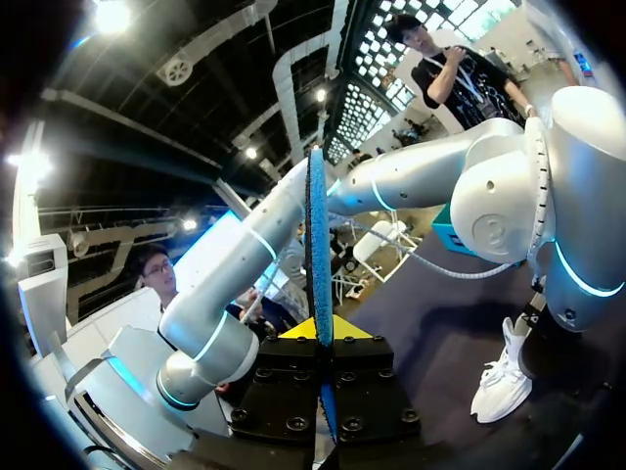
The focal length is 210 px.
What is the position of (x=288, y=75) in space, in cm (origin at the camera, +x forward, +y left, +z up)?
(382.7, 96.2, 407.7)

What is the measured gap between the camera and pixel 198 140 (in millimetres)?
3894

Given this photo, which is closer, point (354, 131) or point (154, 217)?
point (154, 217)

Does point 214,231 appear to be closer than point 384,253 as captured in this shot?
Yes

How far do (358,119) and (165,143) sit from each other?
6.07 metres

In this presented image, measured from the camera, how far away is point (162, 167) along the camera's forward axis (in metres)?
3.32

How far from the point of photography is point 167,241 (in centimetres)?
517.9

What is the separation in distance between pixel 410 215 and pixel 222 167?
5621mm

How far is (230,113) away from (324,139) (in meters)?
3.84

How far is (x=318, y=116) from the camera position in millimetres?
6571

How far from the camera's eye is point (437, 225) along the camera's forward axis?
2.212ft

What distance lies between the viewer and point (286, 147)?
697.3 cm

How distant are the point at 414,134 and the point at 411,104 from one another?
1.09 m

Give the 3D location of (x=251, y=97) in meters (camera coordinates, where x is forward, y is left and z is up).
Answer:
(3.959, 1.863, 3.556)

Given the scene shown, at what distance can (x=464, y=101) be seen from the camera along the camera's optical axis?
1.984 feet

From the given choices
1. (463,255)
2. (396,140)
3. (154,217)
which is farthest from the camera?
(396,140)

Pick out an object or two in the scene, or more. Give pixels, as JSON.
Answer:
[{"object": "insole", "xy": [318, 245]}]

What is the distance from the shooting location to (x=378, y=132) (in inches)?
249.33
